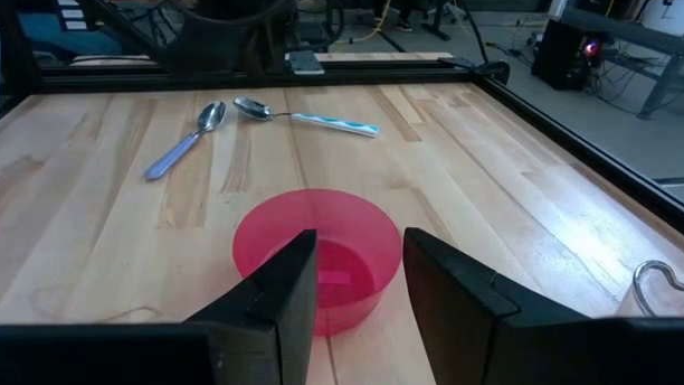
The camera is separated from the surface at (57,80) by 53 cm.
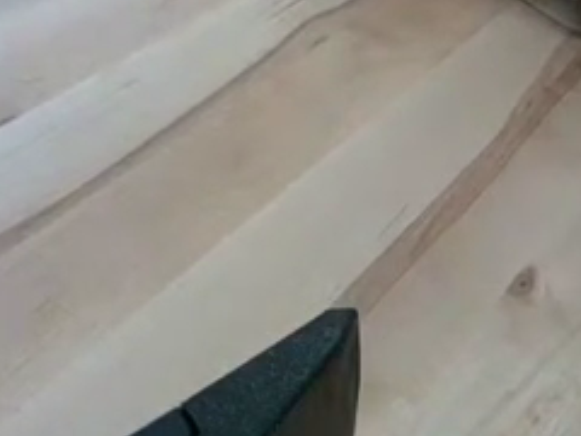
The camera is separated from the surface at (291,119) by 32 cm.
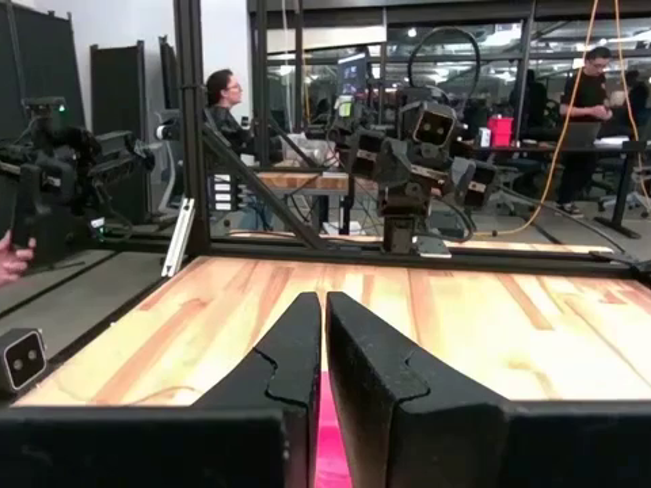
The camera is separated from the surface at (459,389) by 6 cm.
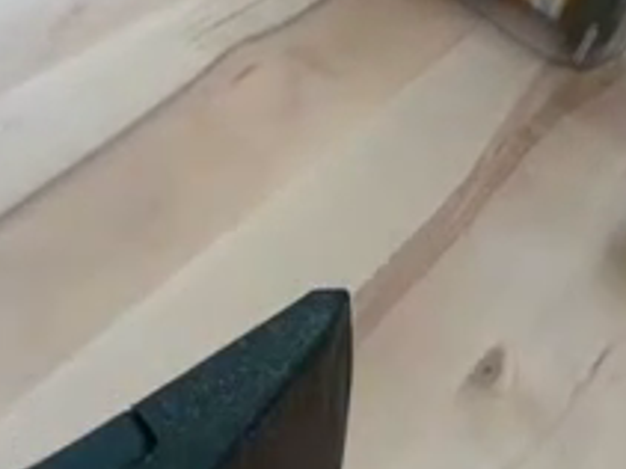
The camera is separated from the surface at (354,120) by 36 cm.
